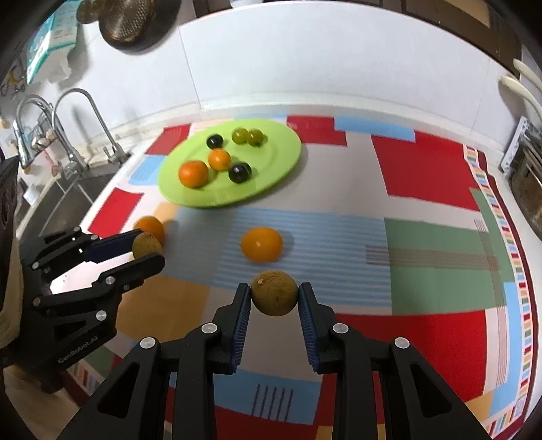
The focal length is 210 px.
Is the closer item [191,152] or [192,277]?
[192,277]

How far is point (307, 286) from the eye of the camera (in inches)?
4.31

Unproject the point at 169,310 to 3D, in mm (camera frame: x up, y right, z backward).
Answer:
(-76, -101, -174)

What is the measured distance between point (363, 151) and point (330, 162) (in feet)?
0.224

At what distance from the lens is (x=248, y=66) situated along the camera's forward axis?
0.284 m

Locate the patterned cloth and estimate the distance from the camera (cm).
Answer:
(423, 169), 25.2 cm

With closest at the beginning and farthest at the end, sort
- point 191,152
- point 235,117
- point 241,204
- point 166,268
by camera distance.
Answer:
point 166,268 < point 241,204 < point 191,152 < point 235,117

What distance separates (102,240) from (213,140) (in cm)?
24.1

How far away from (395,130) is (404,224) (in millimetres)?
212

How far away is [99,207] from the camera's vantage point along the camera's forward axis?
11.54 inches

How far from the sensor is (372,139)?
0.989 feet

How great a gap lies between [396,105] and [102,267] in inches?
21.34

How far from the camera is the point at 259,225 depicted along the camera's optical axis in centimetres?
22.3

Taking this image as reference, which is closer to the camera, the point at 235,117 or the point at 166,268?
the point at 166,268

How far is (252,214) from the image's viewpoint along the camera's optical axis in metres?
0.232

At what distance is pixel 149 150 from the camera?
1.160 feet

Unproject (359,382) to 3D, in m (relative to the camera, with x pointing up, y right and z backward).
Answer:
(-0.045, 0.026, -0.047)

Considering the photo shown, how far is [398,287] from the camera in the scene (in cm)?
16.5
